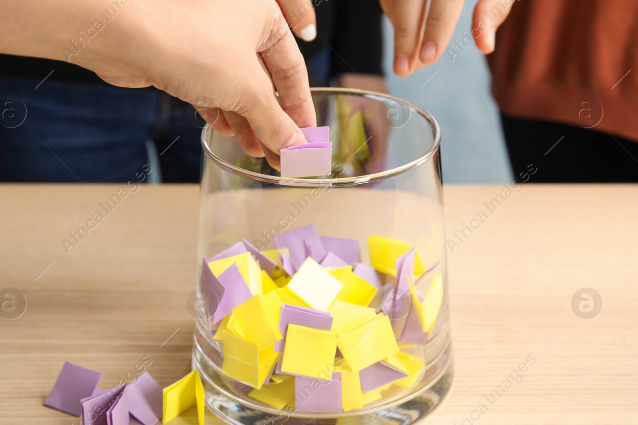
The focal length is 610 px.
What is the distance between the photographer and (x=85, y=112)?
0.91m

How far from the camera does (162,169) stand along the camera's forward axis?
1045 millimetres

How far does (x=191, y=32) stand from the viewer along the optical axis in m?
0.36

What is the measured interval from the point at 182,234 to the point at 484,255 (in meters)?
0.34

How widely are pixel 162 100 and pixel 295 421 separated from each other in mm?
638

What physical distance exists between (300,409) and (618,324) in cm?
32

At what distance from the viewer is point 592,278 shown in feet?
2.08

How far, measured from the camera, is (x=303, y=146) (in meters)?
0.44

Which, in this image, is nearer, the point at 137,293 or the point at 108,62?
the point at 108,62

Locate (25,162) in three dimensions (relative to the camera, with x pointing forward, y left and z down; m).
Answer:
(0.95, 0.46, -0.08)

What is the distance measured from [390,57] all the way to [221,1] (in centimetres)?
182

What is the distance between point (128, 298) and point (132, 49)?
12.3 inches

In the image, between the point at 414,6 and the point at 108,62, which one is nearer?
the point at 108,62

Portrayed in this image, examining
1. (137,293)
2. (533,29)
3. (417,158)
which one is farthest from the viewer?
(533,29)

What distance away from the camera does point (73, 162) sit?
95 cm

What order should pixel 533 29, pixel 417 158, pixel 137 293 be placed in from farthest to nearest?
pixel 533 29 → pixel 137 293 → pixel 417 158

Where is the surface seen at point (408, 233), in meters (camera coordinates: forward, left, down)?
(0.45, -0.07, 0.02)

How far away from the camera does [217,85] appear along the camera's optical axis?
14.9 inches

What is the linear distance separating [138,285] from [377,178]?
12.8 inches

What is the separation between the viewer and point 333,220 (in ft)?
1.54

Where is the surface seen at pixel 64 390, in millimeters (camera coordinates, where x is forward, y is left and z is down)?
(470, 198, 139)

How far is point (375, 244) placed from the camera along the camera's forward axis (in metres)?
0.47

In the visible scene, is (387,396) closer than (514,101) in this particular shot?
Yes
